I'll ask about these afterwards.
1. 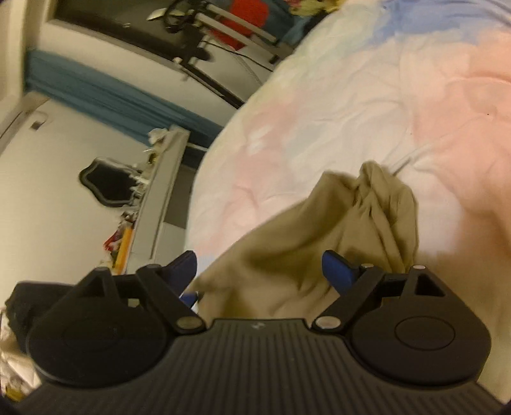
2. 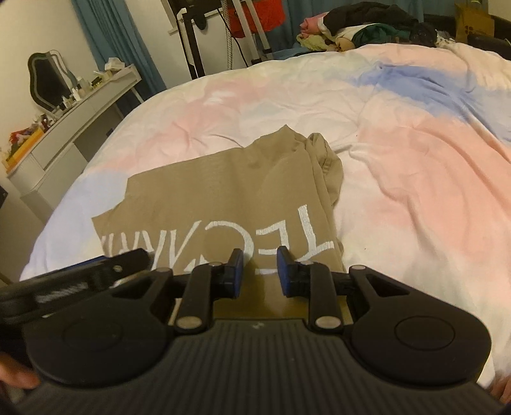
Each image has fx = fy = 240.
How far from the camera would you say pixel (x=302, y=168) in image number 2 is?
about 7.7 inches
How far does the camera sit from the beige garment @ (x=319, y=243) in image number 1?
about 7.6 inches
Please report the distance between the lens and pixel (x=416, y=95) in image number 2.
about 11.1 inches
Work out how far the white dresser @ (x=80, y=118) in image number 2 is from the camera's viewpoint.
about 39.9 inches
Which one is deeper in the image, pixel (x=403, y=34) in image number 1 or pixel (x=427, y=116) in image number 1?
pixel (x=403, y=34) in image number 1
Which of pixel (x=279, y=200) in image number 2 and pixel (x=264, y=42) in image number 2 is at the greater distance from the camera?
pixel (x=264, y=42) in image number 2
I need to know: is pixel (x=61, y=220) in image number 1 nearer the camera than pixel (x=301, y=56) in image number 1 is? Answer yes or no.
no
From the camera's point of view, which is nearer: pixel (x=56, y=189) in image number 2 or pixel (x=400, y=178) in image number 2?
pixel (x=400, y=178) in image number 2
